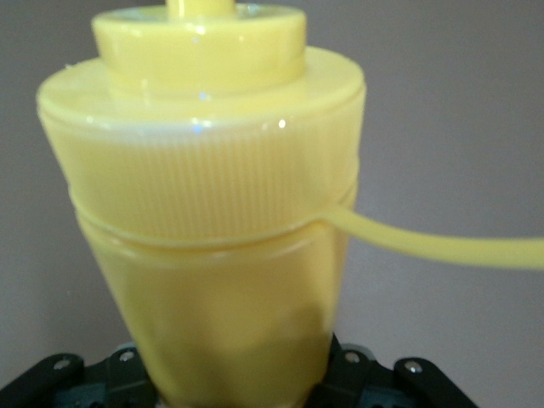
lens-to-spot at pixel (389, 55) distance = 33 cm
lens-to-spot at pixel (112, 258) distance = 7 cm
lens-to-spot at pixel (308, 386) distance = 9 cm
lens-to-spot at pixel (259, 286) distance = 7 cm
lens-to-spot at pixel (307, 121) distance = 18 cm
